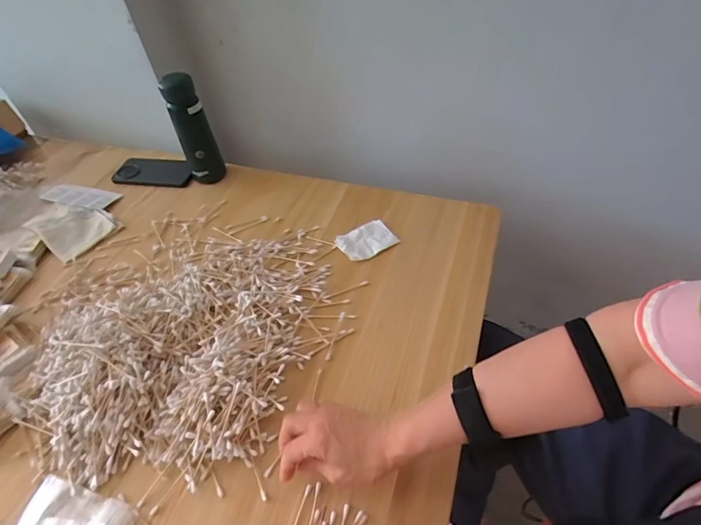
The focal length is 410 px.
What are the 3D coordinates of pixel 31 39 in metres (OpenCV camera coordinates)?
(-0.646, -0.453, 0.833)

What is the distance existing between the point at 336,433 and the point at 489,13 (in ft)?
1.382

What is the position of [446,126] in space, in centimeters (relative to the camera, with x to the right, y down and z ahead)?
(14.7, -20.9, 63.1)

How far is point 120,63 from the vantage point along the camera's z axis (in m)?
0.810

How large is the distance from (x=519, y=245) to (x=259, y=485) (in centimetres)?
63.1

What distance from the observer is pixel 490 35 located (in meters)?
0.427

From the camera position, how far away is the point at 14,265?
63.9 cm

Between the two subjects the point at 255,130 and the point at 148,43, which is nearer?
the point at 148,43

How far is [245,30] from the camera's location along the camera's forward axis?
0.671 metres

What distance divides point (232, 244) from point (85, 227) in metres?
0.267

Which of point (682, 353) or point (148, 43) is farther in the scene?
point (148, 43)

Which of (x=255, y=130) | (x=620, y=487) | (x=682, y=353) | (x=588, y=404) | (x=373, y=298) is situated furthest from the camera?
(x=255, y=130)

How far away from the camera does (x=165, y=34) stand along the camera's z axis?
28.66 inches

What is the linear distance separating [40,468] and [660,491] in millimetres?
651

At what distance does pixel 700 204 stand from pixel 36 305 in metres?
0.980

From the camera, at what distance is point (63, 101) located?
92.0 cm

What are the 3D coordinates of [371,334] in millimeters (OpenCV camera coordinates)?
(28, 95, 538)

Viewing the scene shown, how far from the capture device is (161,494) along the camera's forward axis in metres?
0.432

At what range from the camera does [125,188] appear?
77.3cm

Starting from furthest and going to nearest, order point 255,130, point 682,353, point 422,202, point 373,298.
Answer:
1. point 255,130
2. point 422,202
3. point 373,298
4. point 682,353

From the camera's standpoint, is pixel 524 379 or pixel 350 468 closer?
pixel 524 379

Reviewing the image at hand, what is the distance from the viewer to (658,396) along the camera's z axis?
11.69 inches

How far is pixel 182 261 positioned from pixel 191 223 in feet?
0.273
